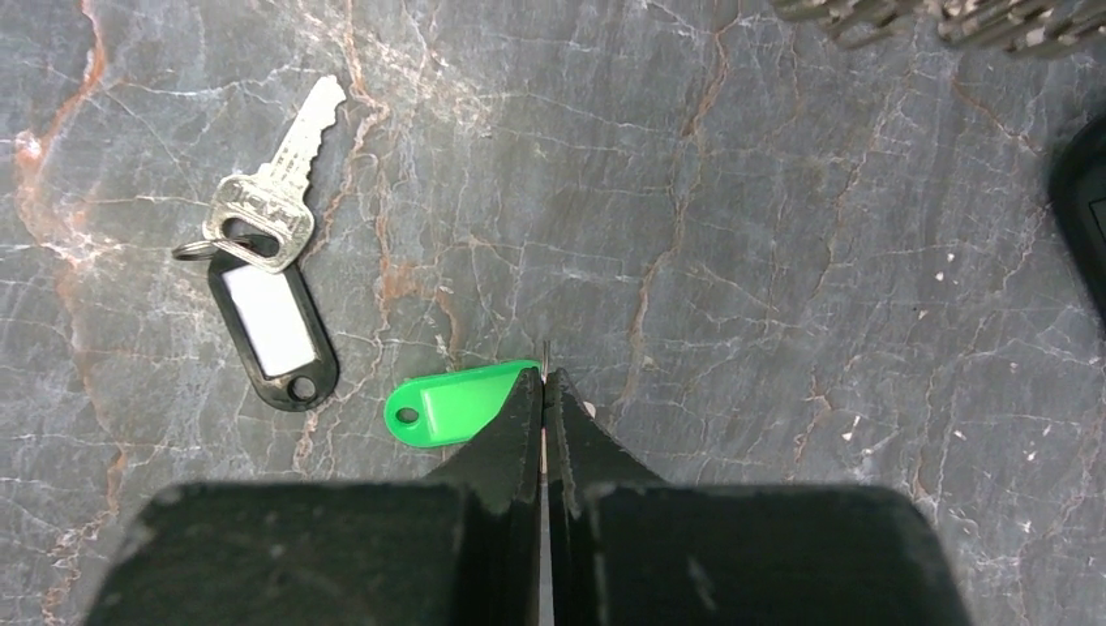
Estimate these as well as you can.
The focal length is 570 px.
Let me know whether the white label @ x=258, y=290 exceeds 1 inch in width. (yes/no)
no
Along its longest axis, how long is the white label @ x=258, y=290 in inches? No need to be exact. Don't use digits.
one inch
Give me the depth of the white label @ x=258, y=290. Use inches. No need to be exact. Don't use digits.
six inches
